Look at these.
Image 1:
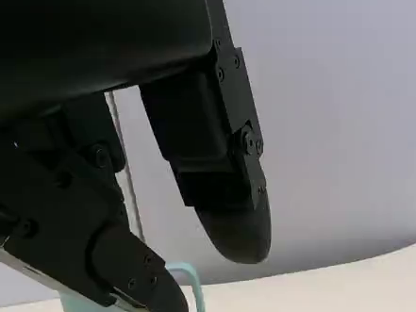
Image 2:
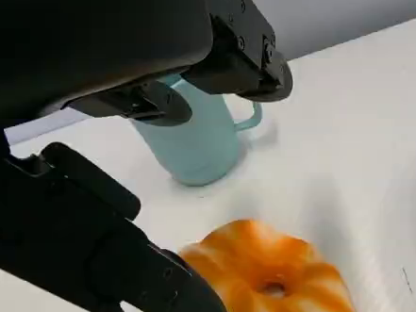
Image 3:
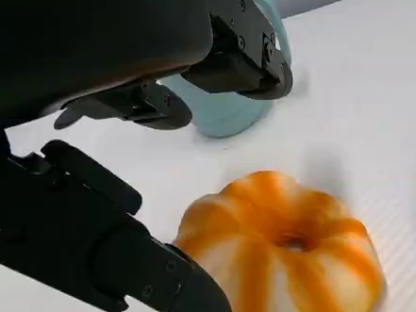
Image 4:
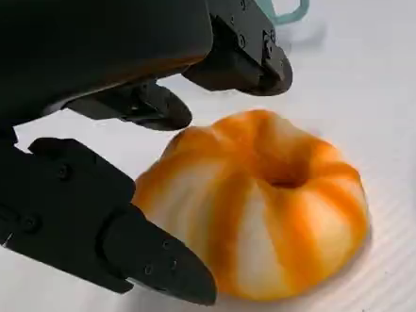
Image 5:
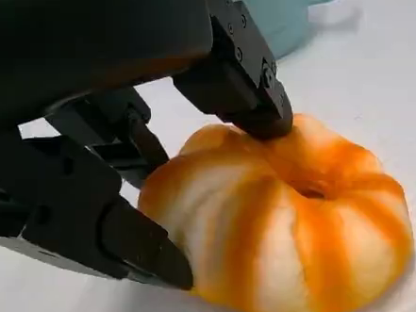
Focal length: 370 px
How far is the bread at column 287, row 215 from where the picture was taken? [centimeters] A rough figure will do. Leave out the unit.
13
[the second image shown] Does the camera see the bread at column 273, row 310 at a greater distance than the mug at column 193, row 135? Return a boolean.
False
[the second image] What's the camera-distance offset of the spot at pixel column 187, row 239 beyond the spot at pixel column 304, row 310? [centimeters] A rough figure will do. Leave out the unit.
11
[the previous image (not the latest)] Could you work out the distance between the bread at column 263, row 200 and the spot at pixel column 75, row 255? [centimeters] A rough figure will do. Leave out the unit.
8
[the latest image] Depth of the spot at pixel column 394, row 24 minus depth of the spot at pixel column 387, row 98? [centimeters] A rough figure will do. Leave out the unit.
5
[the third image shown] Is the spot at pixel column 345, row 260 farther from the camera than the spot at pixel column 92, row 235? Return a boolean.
True
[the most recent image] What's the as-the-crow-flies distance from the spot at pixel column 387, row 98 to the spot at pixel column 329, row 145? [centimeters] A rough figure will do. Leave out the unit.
7
